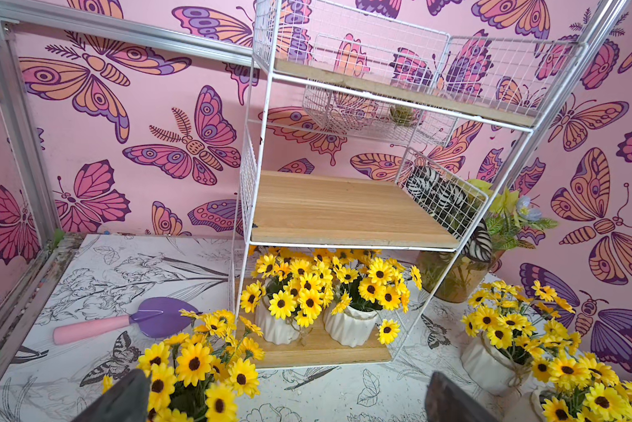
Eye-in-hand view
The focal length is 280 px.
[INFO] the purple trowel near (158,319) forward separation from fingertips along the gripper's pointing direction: 0.295 m
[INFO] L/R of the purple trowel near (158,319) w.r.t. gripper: Left
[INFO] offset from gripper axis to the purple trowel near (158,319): Left: 0.219 m, down: 0.255 m
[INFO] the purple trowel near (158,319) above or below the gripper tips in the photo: Above
